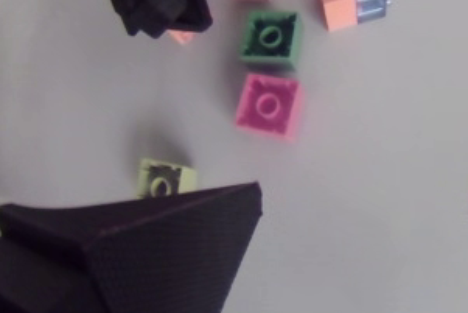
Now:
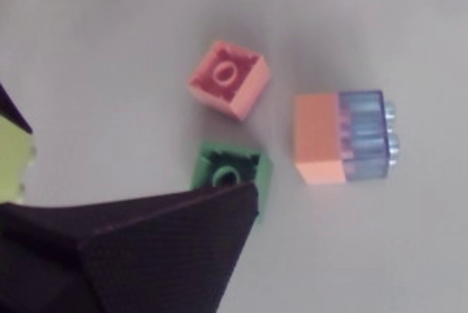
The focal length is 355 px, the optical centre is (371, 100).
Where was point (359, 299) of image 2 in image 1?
[386, 101]
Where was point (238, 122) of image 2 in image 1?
[268, 1]
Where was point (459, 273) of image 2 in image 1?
[453, 71]
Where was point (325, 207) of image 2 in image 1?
[346, 43]
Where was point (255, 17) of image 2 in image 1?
out of view
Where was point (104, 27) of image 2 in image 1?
out of view
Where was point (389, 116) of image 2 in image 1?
out of view
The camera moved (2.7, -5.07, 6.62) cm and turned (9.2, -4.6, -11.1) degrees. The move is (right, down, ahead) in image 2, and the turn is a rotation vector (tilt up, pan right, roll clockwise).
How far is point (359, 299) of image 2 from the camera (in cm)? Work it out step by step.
In image 1: (386, 101)
Lens distortion: too large to triangulate
Depth ≈ 13.9 cm
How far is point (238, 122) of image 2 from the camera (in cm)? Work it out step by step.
In image 1: (268, 1)
Lens distortion: too large to triangulate
Depth ≈ 17.9 cm
